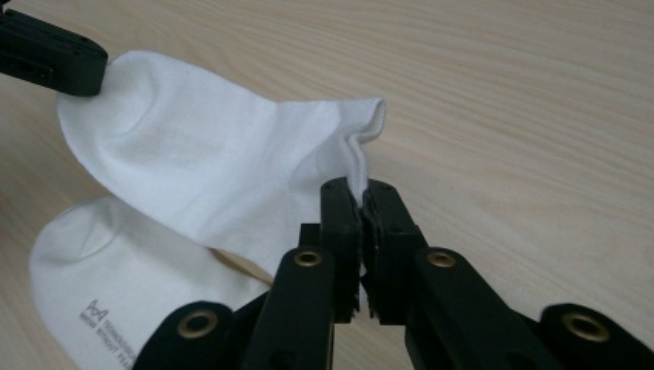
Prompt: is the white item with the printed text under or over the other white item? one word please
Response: under

Prompt: Judging by depth only, is the point at (463,285) nearer to the viewer than the point at (181,262)? Write 1 for yes and 0 for no.
Response: 1

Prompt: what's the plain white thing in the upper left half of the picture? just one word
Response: sock

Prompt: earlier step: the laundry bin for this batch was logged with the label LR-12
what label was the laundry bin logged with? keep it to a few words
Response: LR-12

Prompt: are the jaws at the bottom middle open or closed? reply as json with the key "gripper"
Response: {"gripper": "closed"}

Prompt: How big is the depth gap between the point at (17,224) and the point at (195,85)?
Response: About 3.3 centimeters.

